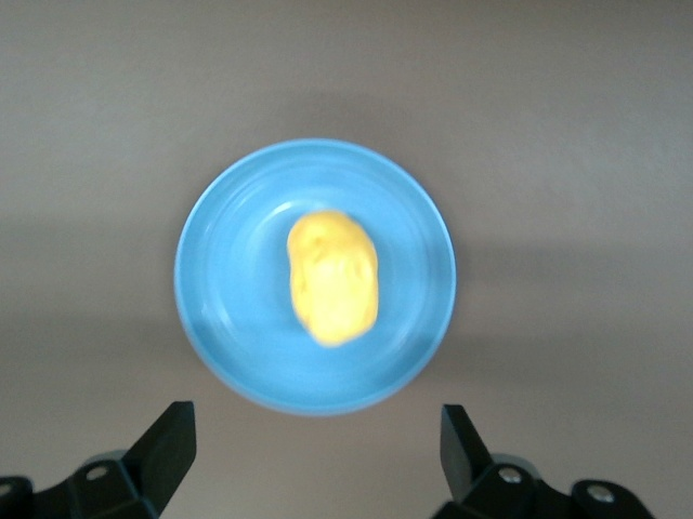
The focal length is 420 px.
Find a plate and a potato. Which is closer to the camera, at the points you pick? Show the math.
Plate: at (244, 330), depth ≈ 31.5 cm
Potato: at (332, 258), depth ≈ 26.8 cm
Compare the depths: 26.8 < 31.5
Answer: potato
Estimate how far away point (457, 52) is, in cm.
29.5
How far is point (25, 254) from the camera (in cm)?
31.2
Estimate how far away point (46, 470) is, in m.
0.34
